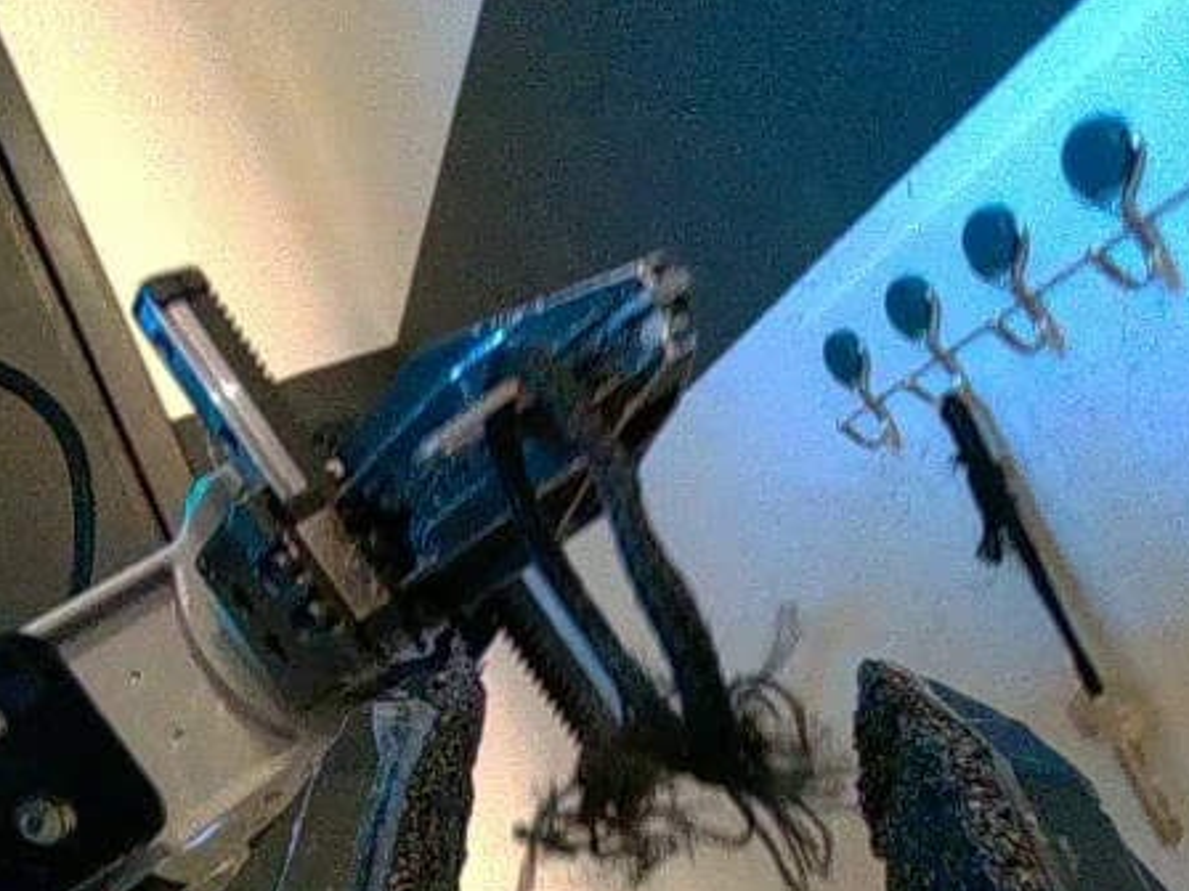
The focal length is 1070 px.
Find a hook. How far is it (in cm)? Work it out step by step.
Pixel: (996, 239)
Opposite edges: (984, 206), (1035, 352)
Size in the image = √((1035 - 984)² + (352 - 206)²) = 155 px
Actual size ≈ 4.3 cm
Depth = focal length × actual size / size in the image = 1070 × 4.3 / 155 = 29.7 cm
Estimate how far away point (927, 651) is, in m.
0.372
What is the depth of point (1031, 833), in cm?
8.0
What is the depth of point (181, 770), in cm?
17.7
